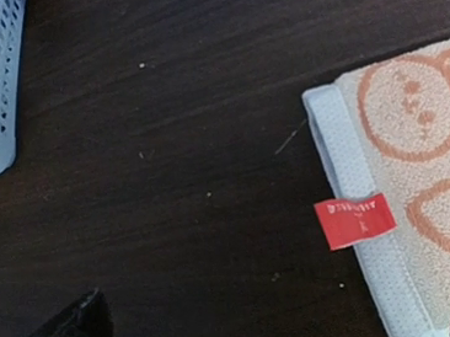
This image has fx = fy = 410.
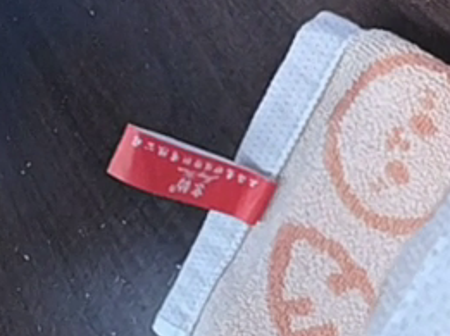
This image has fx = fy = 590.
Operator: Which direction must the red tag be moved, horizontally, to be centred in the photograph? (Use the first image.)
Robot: Left.
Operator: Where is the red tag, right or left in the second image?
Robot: Left.
